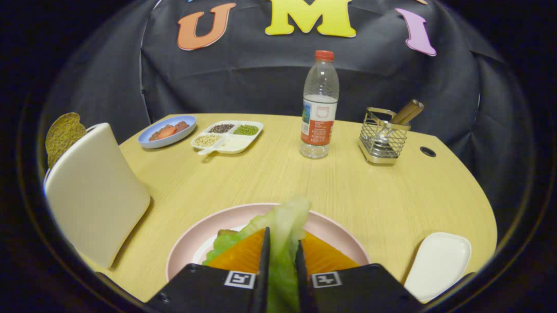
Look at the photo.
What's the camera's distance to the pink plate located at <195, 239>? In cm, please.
15.6 centimeters or so.
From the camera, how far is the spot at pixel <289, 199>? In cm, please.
Looks like 24.3 centimeters.
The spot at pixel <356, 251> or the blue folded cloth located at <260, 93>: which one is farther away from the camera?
The camera can't see the blue folded cloth from here.
